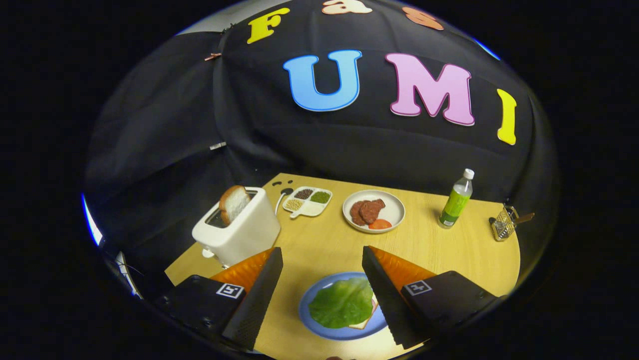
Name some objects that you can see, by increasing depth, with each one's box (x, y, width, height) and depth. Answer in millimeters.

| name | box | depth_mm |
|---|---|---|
| white bread slice | [219, 186, 32, 40] | 308 |
| green plastic bottle | [439, 168, 35, 60] | 323 |
| white toaster | [192, 186, 89, 82] | 343 |
| tomato slice | [368, 218, 24, 12] | 461 |
| brown meat patty | [350, 200, 19, 26] | 488 |
| brown meat patty | [359, 199, 26, 25] | 493 |
| white round plate | [342, 190, 63, 44] | 508 |
| white divided dish | [282, 186, 50, 32] | 556 |
| blue letter U | [284, 50, 78, 62] | 570 |

